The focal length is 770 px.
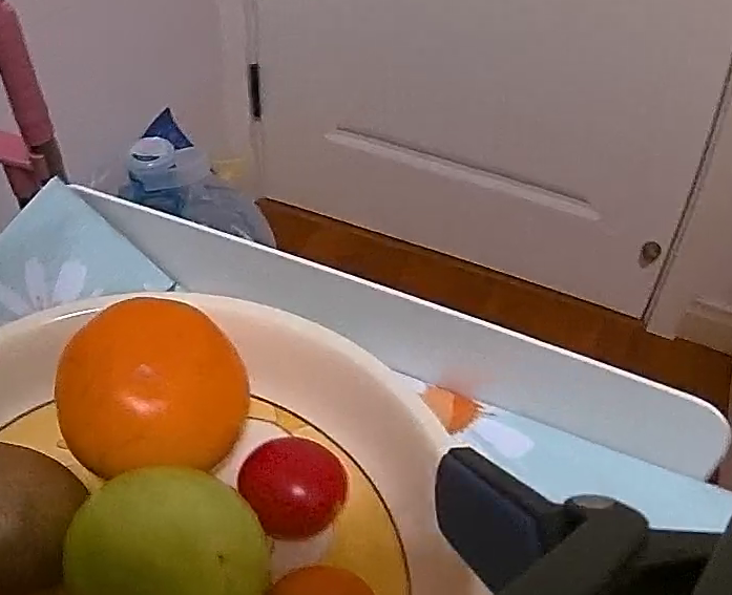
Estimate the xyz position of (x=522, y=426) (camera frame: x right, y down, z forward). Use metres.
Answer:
(0.057, 0.046, 0.275)

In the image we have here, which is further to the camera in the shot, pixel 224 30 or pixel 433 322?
pixel 224 30

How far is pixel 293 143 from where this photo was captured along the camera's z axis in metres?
1.392

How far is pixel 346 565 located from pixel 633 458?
0.111 metres

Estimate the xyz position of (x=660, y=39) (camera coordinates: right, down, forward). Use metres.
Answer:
(0.426, -0.349, 1.004)

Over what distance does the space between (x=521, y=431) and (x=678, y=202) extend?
1.015 meters

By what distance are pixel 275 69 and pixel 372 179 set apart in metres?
0.258

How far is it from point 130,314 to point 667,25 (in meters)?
0.979

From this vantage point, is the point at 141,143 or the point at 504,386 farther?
the point at 141,143

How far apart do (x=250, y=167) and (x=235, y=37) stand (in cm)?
28.1

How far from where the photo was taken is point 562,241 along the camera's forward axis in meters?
1.315

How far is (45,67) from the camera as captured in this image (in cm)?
90.4

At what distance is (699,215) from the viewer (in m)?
1.169

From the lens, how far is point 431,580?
0.218 m

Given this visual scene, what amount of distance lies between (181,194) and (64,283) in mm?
595

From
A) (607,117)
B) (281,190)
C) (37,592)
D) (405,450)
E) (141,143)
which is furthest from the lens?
(281,190)

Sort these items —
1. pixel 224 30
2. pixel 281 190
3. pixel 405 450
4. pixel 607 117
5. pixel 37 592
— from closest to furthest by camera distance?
1. pixel 37 592
2. pixel 405 450
3. pixel 607 117
4. pixel 224 30
5. pixel 281 190

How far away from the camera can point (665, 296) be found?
4.241ft

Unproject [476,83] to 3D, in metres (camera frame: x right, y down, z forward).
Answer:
(0.178, -0.325, 1.173)

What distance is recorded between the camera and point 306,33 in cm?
122.1

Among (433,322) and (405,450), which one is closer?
(405,450)

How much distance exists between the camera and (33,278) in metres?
0.269

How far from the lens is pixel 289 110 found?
52.95 inches
